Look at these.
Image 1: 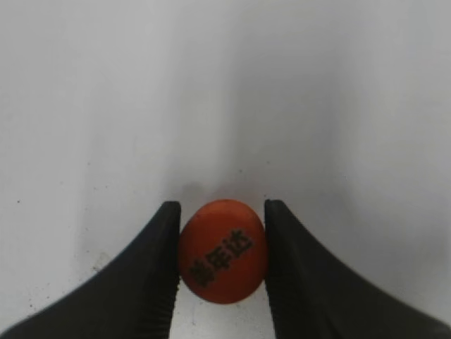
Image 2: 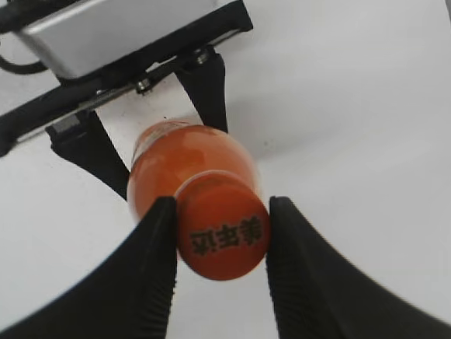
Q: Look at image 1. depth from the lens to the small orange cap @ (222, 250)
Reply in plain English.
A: Around 0.11 m.
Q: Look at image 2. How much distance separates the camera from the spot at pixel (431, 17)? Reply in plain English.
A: Maybe 0.38 m.
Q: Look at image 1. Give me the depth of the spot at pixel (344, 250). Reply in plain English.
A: Somewhere near 0.14 m.
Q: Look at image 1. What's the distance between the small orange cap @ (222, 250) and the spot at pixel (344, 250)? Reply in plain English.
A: Roughly 0.06 m in a straight line.
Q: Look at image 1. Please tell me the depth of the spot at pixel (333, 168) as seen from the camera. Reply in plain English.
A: That's 0.14 m.
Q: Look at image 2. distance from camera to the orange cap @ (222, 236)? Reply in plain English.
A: Estimated at 0.11 m.
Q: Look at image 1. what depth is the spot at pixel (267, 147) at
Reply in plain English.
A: Its depth is about 0.15 m.
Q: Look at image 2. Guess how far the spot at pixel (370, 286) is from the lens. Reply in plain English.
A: That's 0.07 m.
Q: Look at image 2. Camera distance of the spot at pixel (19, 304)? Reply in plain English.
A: It's 0.34 m away.
